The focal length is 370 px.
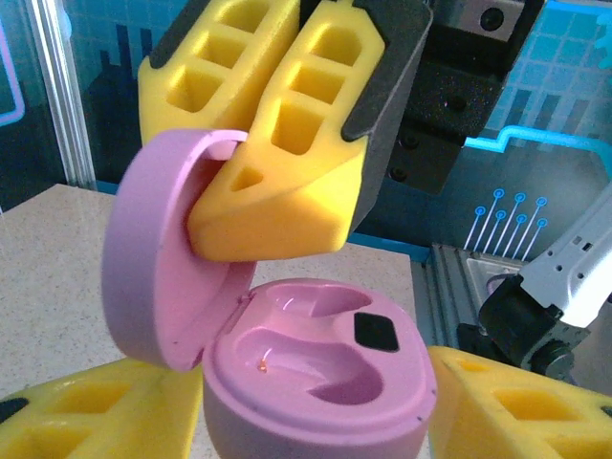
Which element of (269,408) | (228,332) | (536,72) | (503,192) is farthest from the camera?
(503,192)

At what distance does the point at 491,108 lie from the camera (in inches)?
4.32

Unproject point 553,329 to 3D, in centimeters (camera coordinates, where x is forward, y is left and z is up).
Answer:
(33.7, -22.6, -9.2)

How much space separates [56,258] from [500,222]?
0.734 m

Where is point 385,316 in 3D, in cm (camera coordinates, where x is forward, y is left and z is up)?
(7.9, -1.7, -1.9)

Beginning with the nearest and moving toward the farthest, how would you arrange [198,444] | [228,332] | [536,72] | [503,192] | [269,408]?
[269,408] < [228,332] < [198,444] < [536,72] < [503,192]

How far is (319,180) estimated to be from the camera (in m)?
0.069

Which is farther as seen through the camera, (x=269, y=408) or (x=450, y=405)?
(x=450, y=405)

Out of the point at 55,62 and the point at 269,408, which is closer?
the point at 269,408

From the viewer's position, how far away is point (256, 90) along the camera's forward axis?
86mm

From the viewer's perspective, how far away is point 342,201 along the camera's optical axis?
0.243 feet

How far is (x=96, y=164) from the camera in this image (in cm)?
77.0

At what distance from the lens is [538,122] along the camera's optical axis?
58.1 cm

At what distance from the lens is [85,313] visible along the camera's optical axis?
0.469 m

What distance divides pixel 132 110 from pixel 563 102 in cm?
73.1

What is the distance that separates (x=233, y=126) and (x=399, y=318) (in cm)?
5.5

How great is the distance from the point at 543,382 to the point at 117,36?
75.9 cm

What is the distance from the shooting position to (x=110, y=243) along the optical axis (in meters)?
0.051

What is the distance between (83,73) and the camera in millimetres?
672

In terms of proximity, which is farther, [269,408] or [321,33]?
[321,33]

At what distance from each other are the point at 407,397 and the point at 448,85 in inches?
3.67

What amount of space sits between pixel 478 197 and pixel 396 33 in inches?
25.17

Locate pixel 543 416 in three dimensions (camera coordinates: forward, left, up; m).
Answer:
(0.064, -0.041, -0.032)
